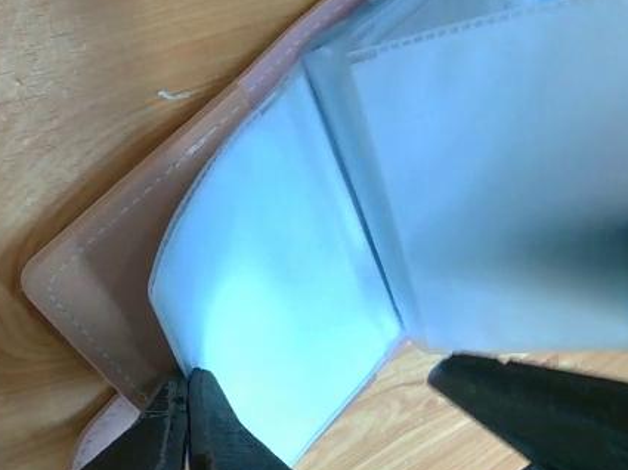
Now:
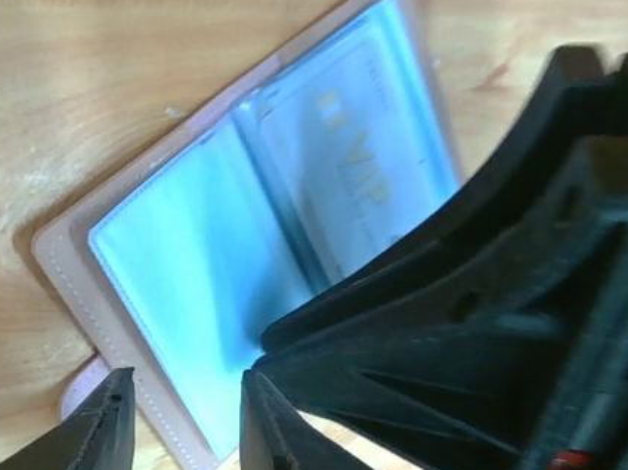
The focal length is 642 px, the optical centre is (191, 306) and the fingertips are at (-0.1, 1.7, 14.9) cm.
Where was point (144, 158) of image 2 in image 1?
[177, 143]
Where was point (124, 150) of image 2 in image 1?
[125, 144]
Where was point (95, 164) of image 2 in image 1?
[88, 170]
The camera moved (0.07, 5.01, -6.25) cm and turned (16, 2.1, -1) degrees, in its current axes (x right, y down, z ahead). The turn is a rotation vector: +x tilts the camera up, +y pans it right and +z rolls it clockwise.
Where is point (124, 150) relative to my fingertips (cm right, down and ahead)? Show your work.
Match in image 1: (125, 144)
Lens distortion: small
Without the rotation = (125, 144) rotated by (-16, -2.1, 1) degrees = (105, 325)
Disparity in y = 325 - 150 = 175 px
Pixels from centre = 325 - 306 = 19 px
Depth = (focal length · move down - pixels from centre · move ahead) / disparity = (642 · 5.01 - 19 · (-6.25)) / 175 = (3216.42 - (-118.75)) / 175 = 3335.17 / 175 = 19.1 cm
Right of the camera = (x - centre x) · depth / focal length = (124 - 191) · 19.1 / 642 = -2.0 cm
Down from the camera = (y - centre y) · depth / focal length = (150 - 306) · 19.1 / 642 = -4.6 cm
Offset = (right, down, depth) - fingertips = (-2.0, -4.6, 19.1) - (-0.1, 1.7, 14.9) = (-1.9, -6.3, 4.2) cm
Between the fingers? no
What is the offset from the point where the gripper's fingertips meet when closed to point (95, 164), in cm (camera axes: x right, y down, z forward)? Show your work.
Match in image 1: (88, 170)
Lens distortion: small
Without the rotation = (88, 170) rotated by (-16, -2.1, 1) degrees = (67, 349)
Disparity in y = 349 - 164 = 185 px
Pixels from centre = 349 - 306 = 43 px
Depth = (focal length · move down - pixels from centre · move ahead) / disparity = (642 · 5.01 - 43 · (-6.25)) / 185 = (3216.42 - (-268.75)) / 185 = 3485.17 / 185 = 18.8 cm
Right of the camera = (x - centre x) · depth / focal length = (95 - 191) · 18.8 / 642 = -2.8 cm
Down from the camera = (y - centre y) · depth / focal length = (164 - 306) · 18.8 / 642 = -4.2 cm
Offset = (right, down, depth) - fingertips = (-2.8, -4.2, 18.8) - (-0.1, 1.7, 14.9) = (-2.7, -5.9, 3.9) cm
Between the fingers? no
